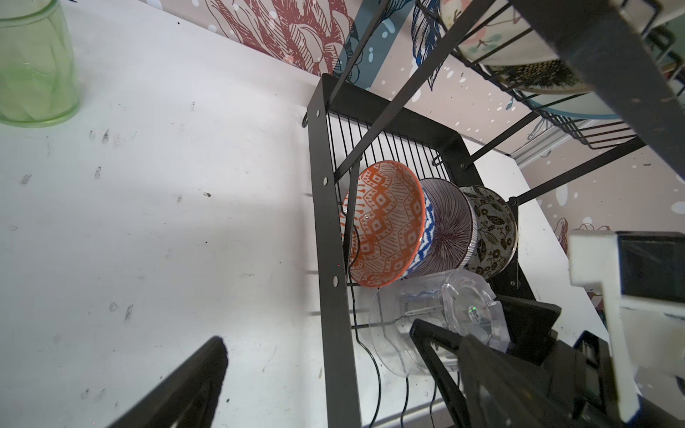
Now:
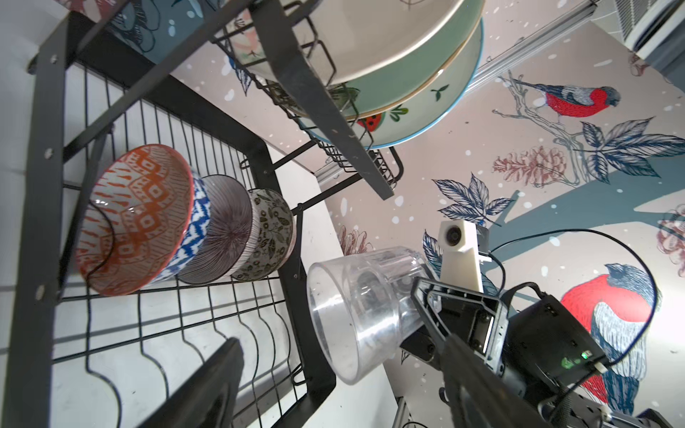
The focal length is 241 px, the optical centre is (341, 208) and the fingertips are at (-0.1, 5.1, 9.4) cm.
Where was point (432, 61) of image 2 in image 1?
out of view
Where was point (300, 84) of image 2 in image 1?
[602, 53]
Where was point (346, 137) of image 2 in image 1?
[656, 103]
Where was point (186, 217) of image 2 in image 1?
[415, 222]
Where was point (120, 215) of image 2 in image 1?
[359, 221]
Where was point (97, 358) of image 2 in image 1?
[362, 333]
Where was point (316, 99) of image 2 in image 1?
[620, 65]
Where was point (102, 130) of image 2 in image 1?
[357, 158]
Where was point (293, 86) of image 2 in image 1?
[591, 59]
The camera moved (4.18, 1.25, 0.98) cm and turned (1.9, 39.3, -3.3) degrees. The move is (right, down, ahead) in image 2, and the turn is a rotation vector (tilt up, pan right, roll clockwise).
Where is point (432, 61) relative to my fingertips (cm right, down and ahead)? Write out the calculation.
Same point in image 1: out of view, so can't triangulate
Depth by eye ≈ 16.8 cm
Right of the camera ≈ 6.4 cm
Down from the camera ≈ -9.6 cm
From the fingertips = (right, down, depth) - fingertips = (6.4, -9.6, 16.8) - (-0.1, 5.1, 9.4) = (6.5, -14.7, 7.4) cm
Between the fingers? no
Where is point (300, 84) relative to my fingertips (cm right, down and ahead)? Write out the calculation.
Same point in image 1: (602, 53)
Lens distortion: small
Without the rotation = (602, 53) rotated by (-1.9, -39.3, 3.3) degrees = (378, 117)
Disparity in x = 378 - 300 = 78 px
Pixels from centre = 378 - 341 = 37 px
Depth = (focal length * move right - pixels from centre * move ahead) / disparity = (241 * 4.18 - 37 * 0.98) / 78 = (1007.38 - 36.26) / 78 = 971.12 / 78 = 12.5 cm
Right of the camera ≈ -2.1 cm
Down from the camera ≈ -6.0 cm
From the fingertips = (right, down, depth) - fingertips = (-2.1, -6.0, 12.5) - (-0.1, 5.1, 9.4) = (-2.0, -11.1, 3.1) cm
Between the fingers? no
